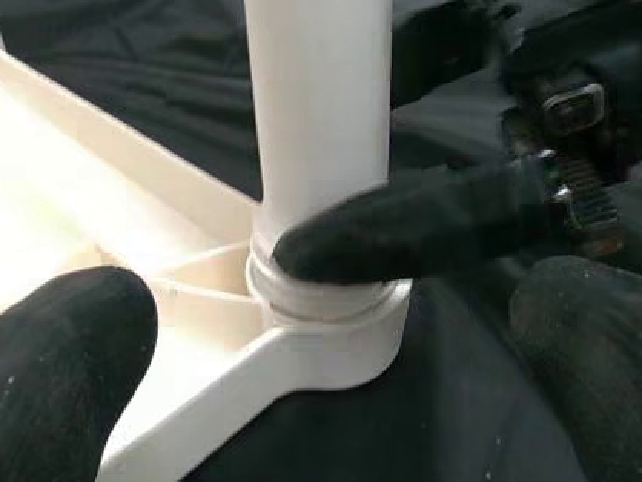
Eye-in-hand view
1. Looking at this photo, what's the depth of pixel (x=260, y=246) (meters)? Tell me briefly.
Relative to the camera, pixel (x=260, y=246) sits at a depth of 0.17 m.
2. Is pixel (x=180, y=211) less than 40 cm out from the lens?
yes
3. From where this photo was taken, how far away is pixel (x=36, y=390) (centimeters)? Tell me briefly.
The camera is separated from pixel (x=36, y=390) by 6 cm.
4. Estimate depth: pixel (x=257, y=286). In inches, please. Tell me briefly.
The camera is separated from pixel (x=257, y=286) by 7 in.
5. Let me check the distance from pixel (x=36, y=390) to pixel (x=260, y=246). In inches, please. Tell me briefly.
Straight-line distance, pixel (x=36, y=390) to pixel (x=260, y=246): 4 in.
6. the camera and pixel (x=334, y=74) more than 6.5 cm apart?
yes
